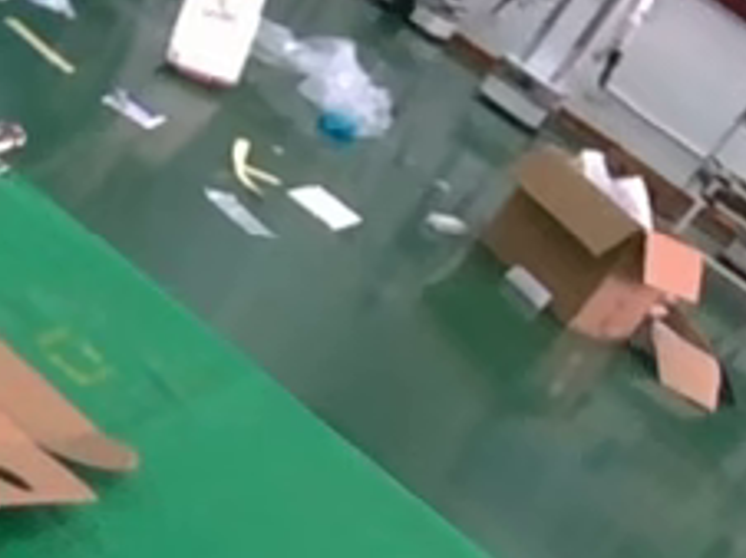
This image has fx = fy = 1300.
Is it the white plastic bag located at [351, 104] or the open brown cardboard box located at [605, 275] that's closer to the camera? The open brown cardboard box sits closer.
